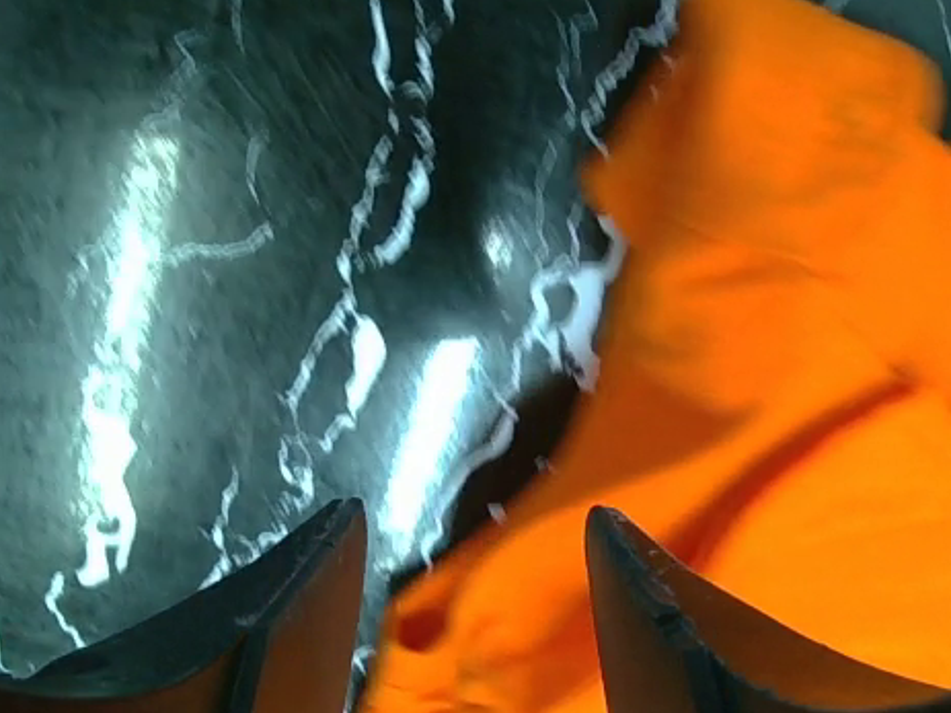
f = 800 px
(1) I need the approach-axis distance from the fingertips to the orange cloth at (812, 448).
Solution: 6.2 cm
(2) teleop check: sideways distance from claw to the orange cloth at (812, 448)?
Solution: Right 9.7 cm
